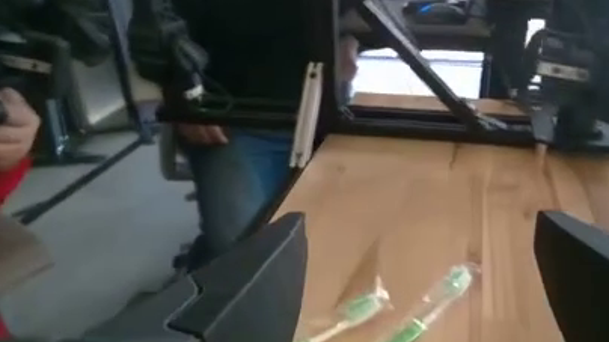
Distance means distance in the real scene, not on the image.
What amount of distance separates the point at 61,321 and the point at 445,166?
138.8 centimetres

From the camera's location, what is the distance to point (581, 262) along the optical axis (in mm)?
80

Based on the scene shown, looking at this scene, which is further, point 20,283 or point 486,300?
point 20,283

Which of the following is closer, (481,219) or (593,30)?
(593,30)

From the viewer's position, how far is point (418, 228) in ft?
1.649

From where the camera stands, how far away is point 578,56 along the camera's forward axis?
347 mm

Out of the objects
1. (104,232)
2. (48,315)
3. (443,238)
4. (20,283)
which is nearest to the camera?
(443,238)

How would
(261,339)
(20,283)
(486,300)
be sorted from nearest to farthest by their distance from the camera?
(261,339) → (486,300) → (20,283)

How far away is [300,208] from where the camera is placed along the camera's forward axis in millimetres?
558

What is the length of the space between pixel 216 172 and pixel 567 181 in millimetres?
847

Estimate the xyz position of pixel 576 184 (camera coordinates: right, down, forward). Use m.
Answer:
(0.326, 0.017, 0.544)

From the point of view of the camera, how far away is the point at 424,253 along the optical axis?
46.8cm

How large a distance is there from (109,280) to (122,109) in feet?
4.834

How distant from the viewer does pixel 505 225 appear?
49.3 cm

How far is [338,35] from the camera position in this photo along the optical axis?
0.661m

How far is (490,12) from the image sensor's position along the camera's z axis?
987 millimetres

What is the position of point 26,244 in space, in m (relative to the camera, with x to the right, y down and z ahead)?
(-0.374, 0.099, 0.740)

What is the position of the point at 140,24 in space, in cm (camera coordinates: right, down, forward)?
(-23.7, -21.7, 75.5)

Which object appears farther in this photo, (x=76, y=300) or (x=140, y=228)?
(x=140, y=228)

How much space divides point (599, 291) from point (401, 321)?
1.105 feet

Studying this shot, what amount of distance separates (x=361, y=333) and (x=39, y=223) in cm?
197.0

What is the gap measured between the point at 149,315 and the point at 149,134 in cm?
273.8

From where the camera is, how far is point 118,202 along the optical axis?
2148 mm
